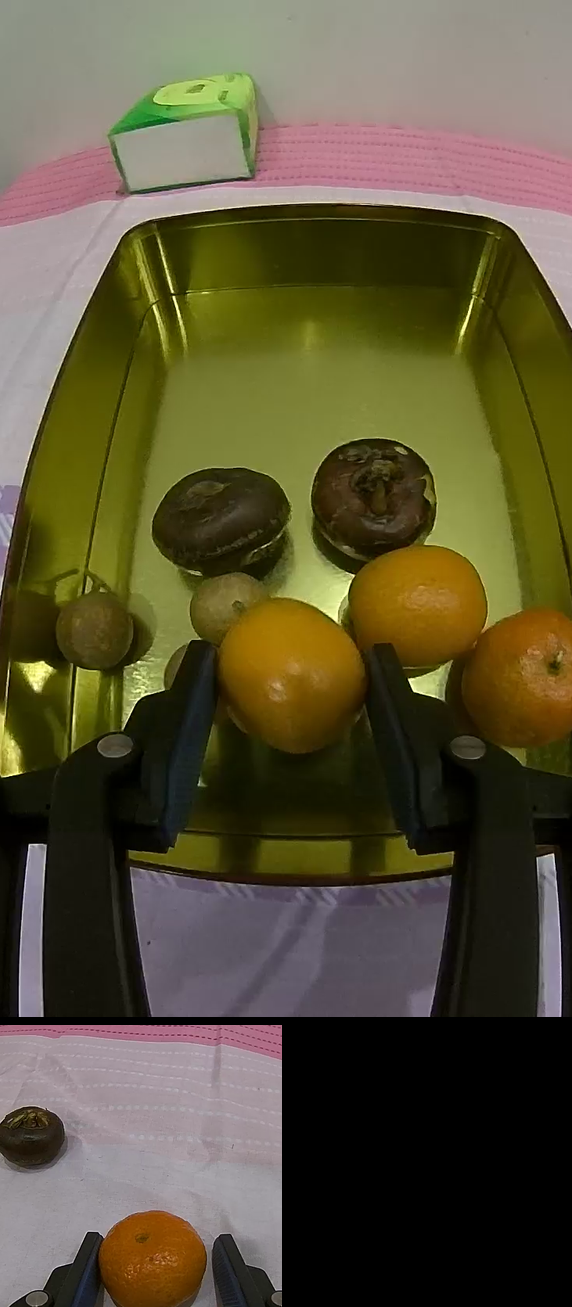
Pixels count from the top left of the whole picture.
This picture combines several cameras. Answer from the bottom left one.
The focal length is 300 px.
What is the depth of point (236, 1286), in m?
0.083
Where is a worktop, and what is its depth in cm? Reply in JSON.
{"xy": [256, 1137], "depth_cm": 16.5}
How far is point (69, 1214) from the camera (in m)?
0.135
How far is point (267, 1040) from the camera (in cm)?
24.5
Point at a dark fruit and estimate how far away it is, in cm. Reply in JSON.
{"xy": [30, 1136], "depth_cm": 14.3}
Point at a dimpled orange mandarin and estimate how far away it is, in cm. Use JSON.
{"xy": [152, 1262], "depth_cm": 9.3}
